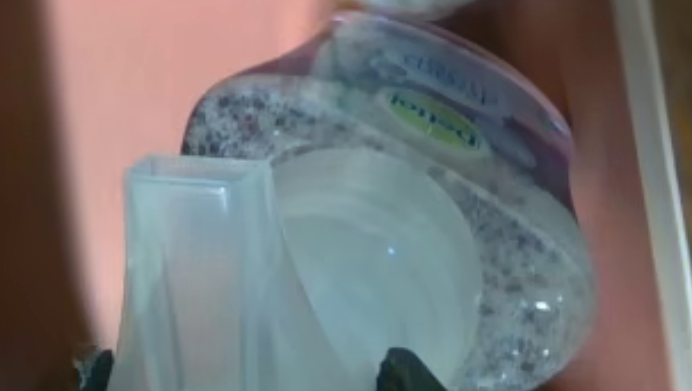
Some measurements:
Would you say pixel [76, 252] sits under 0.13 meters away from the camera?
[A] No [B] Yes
A

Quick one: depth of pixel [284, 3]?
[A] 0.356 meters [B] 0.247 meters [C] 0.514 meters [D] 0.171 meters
B

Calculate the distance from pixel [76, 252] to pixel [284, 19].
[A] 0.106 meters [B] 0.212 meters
A

